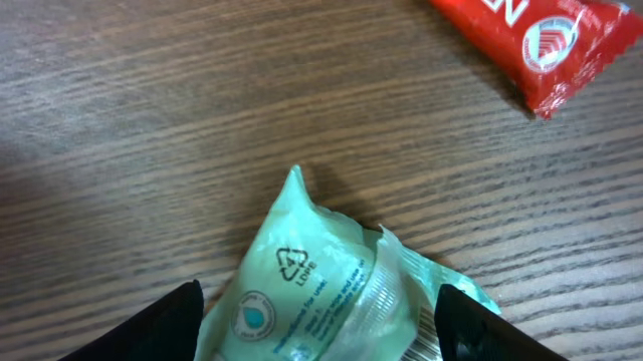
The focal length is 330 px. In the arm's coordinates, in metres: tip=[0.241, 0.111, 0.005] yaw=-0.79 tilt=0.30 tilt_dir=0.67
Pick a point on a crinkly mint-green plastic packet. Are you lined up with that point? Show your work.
Crinkly mint-green plastic packet: at (329, 299)
Where the gripper would land: (317, 299)
Error right in the image ≈ 0.003 m
Error up in the image ≈ 0.004 m
Image right, in the arm's axes = (cos(yaw), sin(yaw)) = (cos(-0.79), sin(-0.79)) = (0.704, -0.710)
Image up, in the arm's axes = (-sin(yaw), cos(yaw)) = (0.710, 0.704)
Move = error right × image right + error up × image up = 0.003 × (0.704, -0.710) + 0.004 × (0.710, 0.704) = (0.005, 0.001) m
Target = tip + move = (0.241, 0.111) + (0.005, 0.001) = (0.246, 0.112) m
Length of the move = √(0.005² + 0.001²) = 0.005 m
Lined up (within 0.02 m)? 0.005 < 0.02, so yes
